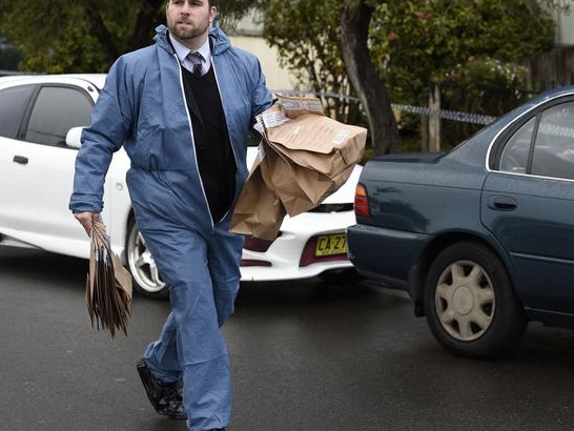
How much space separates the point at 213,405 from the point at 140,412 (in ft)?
2.93

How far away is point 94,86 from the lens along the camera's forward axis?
31.9 feet

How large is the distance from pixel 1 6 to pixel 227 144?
1185 centimetres

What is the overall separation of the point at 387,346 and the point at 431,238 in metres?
0.73

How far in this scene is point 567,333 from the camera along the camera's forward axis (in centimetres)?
804

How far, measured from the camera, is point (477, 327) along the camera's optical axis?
7279 millimetres

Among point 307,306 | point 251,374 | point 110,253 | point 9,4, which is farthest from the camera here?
point 9,4

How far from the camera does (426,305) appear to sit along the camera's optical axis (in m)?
7.52

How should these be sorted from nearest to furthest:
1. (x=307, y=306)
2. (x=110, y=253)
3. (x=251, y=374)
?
(x=110, y=253) < (x=251, y=374) < (x=307, y=306)

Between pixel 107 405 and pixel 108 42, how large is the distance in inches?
458

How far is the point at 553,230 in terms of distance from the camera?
675 centimetres

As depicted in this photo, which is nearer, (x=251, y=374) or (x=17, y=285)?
(x=251, y=374)

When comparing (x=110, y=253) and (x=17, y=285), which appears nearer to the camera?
(x=110, y=253)

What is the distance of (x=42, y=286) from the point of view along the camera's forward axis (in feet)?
32.0

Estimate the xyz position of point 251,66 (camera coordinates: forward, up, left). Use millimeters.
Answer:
(5707, 623, 148)

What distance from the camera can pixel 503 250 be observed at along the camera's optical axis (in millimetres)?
7017

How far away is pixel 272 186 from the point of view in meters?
5.53

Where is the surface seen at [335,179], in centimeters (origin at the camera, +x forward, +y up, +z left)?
(548, 15, -20)

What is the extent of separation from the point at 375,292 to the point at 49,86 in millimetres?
2870

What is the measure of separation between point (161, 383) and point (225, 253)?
2.41ft

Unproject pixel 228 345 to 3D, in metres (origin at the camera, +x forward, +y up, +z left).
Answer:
(7.74, -0.74, 0.33)

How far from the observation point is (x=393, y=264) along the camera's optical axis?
25.2 ft

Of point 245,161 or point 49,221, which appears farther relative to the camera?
point 49,221
